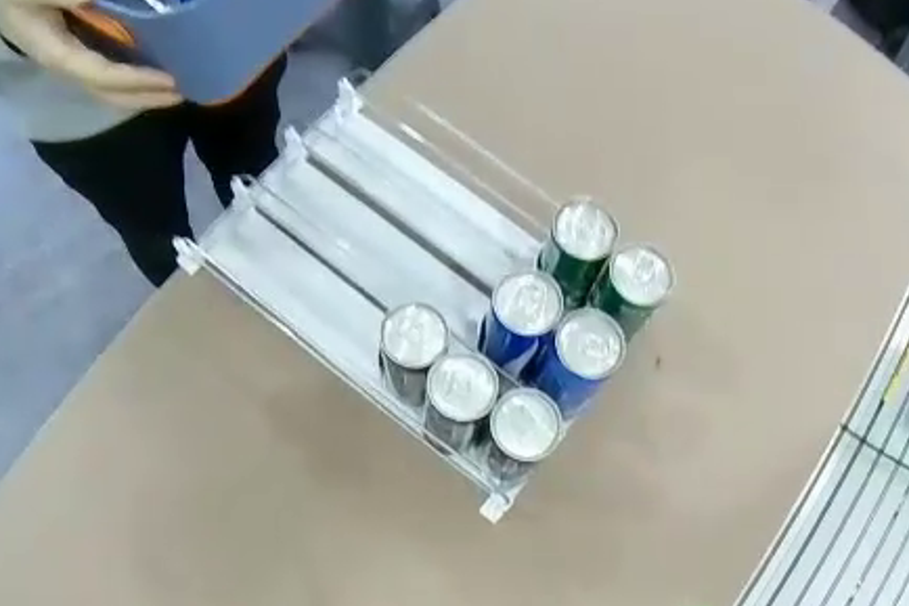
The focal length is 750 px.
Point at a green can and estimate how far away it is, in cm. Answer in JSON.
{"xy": [583, 231], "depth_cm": 55.7}
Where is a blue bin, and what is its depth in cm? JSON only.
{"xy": [216, 42], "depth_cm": 41.7}
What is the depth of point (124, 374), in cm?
64.7
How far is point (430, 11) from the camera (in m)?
1.794
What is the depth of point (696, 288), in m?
0.709
